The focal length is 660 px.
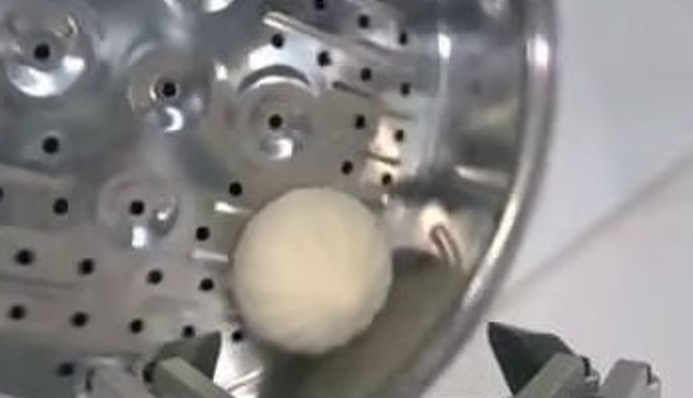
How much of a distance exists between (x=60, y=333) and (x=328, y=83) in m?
0.160

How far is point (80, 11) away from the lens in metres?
0.249

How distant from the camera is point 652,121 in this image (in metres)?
0.654

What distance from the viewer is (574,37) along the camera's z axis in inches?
22.84

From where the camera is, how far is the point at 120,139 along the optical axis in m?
0.266

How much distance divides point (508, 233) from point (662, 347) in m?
0.278

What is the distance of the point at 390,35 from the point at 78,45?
0.141m

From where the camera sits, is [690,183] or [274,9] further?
[690,183]

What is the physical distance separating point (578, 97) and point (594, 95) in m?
0.021

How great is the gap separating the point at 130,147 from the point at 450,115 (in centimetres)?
15.1

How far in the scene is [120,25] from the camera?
0.258 metres

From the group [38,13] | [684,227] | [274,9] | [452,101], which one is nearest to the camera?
[38,13]

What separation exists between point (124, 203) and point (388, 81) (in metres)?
0.135

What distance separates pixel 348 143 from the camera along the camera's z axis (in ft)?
1.042

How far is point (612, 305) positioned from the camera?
21.82 inches

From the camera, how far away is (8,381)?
0.861ft

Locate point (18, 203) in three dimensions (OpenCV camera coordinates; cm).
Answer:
(-12.8, 0.1, 25.2)

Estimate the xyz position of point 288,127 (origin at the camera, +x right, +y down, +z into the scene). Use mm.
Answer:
(-27, -33, 302)

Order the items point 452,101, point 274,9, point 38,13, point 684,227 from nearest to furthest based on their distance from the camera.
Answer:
point 38,13 < point 274,9 < point 452,101 < point 684,227

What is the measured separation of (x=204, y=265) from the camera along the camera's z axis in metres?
0.297

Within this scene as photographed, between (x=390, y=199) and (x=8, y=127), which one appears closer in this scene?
(x=8, y=127)

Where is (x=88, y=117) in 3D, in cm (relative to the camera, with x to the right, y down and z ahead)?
(-10.3, -3.3, 25.9)
